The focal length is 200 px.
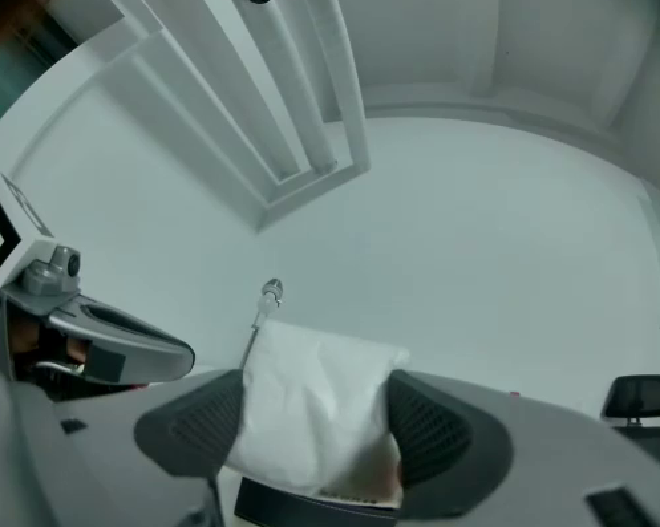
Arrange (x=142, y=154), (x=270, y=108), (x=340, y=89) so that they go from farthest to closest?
(x=270, y=108) → (x=340, y=89) → (x=142, y=154)

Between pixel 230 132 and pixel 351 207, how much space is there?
0.684 meters

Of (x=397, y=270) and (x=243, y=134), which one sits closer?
(x=397, y=270)

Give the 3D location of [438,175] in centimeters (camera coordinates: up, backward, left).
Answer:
(42.2, -87.7, -52.8)

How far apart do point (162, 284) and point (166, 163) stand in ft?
1.443

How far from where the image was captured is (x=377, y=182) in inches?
37.57

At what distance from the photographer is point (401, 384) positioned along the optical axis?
0.247ft

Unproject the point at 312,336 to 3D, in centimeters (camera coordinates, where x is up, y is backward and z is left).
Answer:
(-3.8, -9.8, 0.9)

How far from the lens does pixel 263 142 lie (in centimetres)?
97.5

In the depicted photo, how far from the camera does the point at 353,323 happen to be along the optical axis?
0.713 metres

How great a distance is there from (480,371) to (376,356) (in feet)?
2.348

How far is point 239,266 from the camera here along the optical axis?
0.939 metres

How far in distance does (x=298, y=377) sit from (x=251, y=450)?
0.145 feet

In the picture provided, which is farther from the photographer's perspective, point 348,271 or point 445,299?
point 348,271

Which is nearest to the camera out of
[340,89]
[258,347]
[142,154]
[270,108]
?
[258,347]

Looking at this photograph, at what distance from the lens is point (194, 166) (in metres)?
0.652

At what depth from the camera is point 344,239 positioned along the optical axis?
0.870 meters

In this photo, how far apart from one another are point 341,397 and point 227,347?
930 millimetres

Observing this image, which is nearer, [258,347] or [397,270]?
[258,347]

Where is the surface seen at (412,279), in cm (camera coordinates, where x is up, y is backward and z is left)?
(-5.7, -72.1, -30.6)

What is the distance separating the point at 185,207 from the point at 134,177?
0.717ft

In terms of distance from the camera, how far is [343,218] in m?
0.919

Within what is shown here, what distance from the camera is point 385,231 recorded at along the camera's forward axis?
2.728ft
